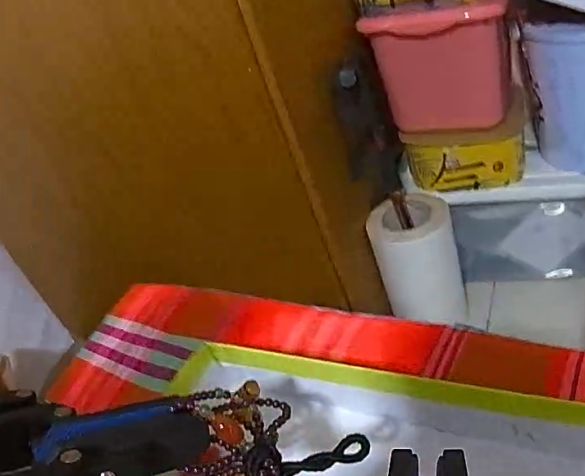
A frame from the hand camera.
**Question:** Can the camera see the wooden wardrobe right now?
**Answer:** yep

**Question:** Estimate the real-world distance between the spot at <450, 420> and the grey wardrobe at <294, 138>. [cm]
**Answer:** I don't see any grey wardrobe in this image.

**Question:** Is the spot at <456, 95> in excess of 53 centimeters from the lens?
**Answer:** yep

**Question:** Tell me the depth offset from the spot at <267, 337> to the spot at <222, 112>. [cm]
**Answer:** Close to 33.4 centimeters.

